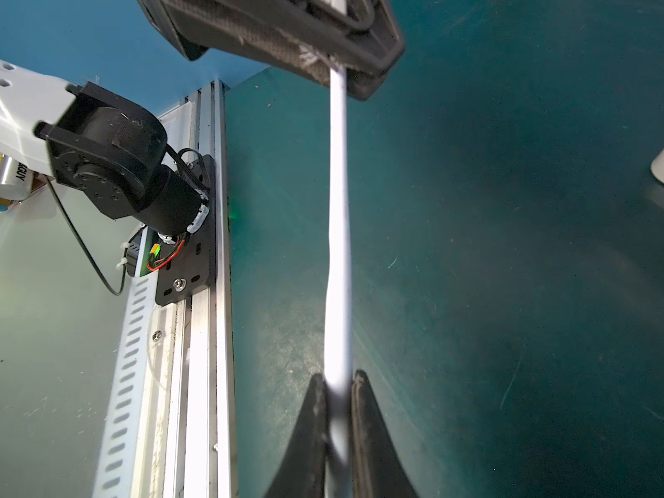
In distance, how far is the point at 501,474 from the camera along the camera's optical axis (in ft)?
0.535

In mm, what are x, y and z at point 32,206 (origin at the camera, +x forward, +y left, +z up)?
(544, 586, 78)

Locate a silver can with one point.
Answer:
[13, 176]

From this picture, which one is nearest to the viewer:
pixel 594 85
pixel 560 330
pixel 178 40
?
pixel 178 40

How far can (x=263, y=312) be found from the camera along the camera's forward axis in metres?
0.262

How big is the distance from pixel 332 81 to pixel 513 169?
19.8 centimetres

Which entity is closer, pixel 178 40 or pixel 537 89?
pixel 178 40

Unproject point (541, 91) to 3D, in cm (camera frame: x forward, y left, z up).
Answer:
(26.4, -20.6, 14.4)

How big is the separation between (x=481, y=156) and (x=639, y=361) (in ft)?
0.568

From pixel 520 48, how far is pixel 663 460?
13.58 inches

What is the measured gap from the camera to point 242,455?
0.216 metres

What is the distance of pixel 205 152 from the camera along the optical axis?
40.6cm

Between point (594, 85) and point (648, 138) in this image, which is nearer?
point (648, 138)

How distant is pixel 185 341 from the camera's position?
0.280 m

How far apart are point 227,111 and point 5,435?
0.453 meters

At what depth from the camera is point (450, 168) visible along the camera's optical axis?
10.29 inches

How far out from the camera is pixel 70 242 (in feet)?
1.428

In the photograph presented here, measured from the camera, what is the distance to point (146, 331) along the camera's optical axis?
29.8 centimetres
